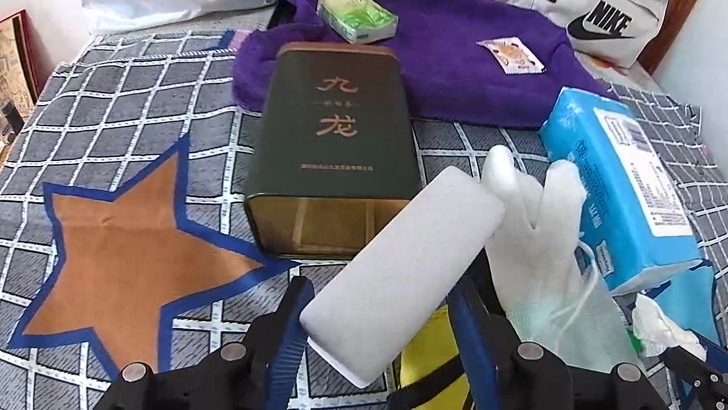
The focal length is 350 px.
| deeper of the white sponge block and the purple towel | The purple towel. |
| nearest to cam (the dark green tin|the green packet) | The dark green tin. |
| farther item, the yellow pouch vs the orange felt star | The orange felt star. |
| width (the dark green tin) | 7.6 centimeters. |
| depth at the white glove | 16.9 centimeters. |
